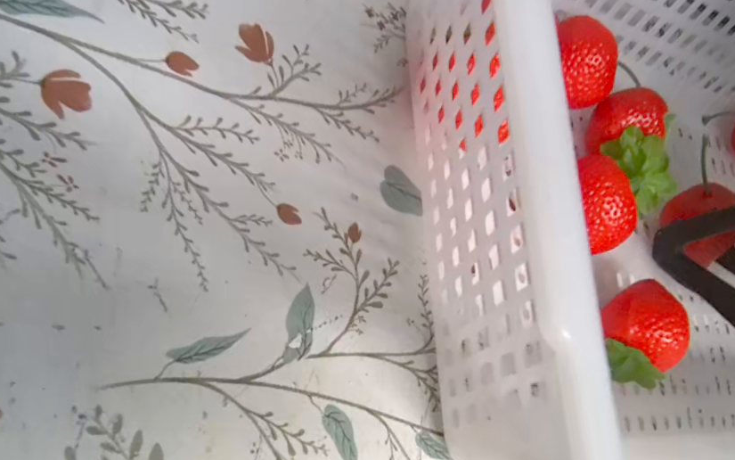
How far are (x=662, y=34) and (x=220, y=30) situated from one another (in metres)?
0.22

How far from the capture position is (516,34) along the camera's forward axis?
154mm

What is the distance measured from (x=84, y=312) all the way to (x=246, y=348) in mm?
51

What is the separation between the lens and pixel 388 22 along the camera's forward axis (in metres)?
0.29

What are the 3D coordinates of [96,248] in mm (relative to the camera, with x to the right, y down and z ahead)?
(-85, 7, 188)

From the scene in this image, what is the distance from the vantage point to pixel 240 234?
0.703ft

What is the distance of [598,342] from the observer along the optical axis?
132 millimetres

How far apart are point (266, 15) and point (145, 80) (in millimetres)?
60

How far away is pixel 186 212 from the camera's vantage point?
0.21 metres

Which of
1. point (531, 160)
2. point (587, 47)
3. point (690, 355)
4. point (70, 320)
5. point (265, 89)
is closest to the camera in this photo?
point (531, 160)

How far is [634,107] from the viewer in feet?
0.92

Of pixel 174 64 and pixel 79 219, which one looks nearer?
pixel 79 219

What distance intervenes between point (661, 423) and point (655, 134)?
130mm

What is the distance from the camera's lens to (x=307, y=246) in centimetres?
22.6

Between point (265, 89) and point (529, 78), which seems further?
point (265, 89)

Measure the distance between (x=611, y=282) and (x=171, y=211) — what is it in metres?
0.21

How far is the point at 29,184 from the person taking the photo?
185 mm

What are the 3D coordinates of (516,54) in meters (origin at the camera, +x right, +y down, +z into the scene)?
(0.035, -0.037, 0.152)

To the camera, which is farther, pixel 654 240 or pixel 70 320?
pixel 654 240

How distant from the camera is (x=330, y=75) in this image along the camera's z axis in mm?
260

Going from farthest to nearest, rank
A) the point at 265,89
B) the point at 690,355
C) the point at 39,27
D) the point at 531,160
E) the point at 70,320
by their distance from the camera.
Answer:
the point at 690,355
the point at 265,89
the point at 39,27
the point at 70,320
the point at 531,160

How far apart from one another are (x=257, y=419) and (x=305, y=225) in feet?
0.23

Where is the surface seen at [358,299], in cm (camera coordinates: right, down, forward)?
(-0.4, 2.6, 22.9)
